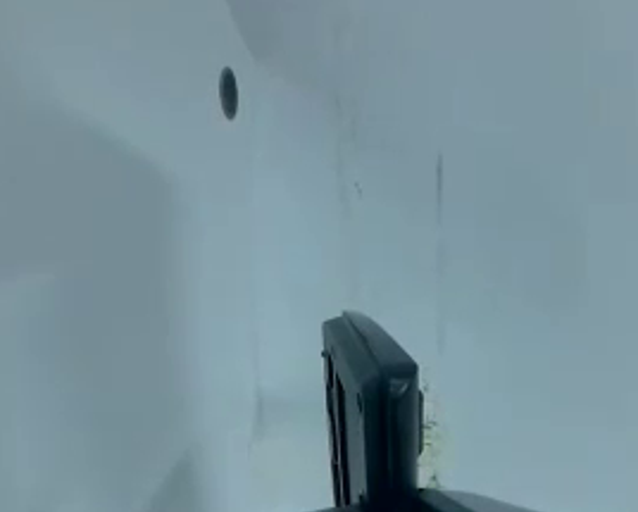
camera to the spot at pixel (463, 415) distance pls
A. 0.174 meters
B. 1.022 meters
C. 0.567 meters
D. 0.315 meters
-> C
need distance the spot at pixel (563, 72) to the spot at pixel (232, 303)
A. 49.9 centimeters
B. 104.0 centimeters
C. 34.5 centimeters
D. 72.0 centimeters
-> D
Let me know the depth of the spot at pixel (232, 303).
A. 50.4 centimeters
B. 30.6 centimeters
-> A
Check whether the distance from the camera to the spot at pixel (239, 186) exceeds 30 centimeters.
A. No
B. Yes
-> B
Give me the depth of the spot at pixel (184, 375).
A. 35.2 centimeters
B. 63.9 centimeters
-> A
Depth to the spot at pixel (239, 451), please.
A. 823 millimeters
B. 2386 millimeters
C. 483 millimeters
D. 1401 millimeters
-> C
